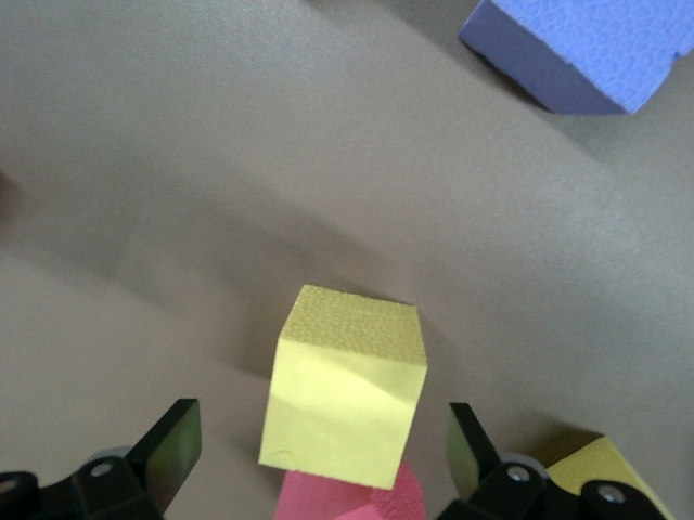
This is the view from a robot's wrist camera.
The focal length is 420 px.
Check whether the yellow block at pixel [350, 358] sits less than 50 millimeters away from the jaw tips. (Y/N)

Y

